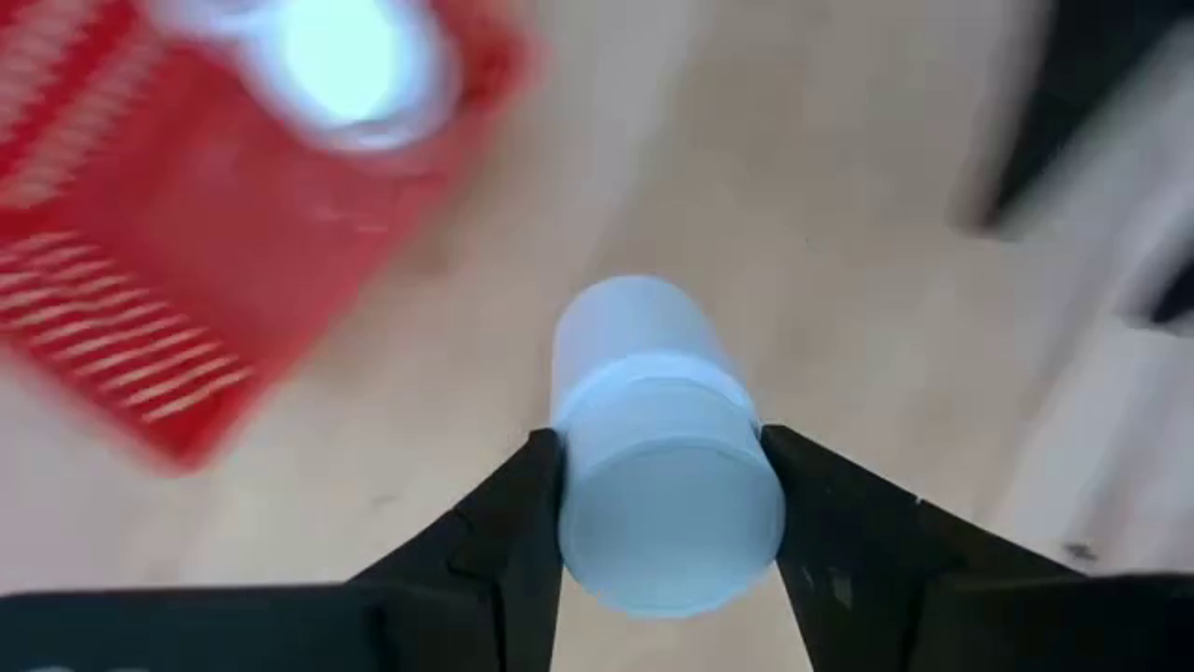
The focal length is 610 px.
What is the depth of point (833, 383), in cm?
23.4
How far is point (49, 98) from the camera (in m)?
0.190
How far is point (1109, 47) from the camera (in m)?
0.132
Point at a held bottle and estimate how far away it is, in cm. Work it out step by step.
Position in the image: (657, 458)
Edge pixels: (566, 452), (758, 439)
Apparent size = sqrt((758 - 566)^2 + (452 - 439)^2) = 192 px
Physical size ≈ 2.9 cm
Depth = focal length * physical size / apparent size = 610 * 2.9 / 192 = 9.2 cm
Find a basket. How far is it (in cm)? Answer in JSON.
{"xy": [206, 223], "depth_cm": 20.5}
